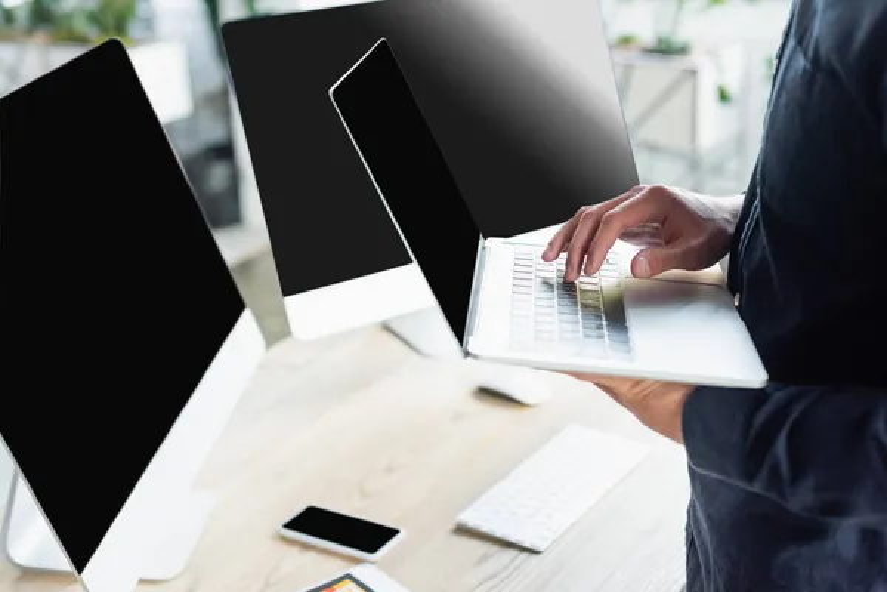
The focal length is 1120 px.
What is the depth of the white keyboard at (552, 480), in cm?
119.9
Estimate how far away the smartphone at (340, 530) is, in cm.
111.9
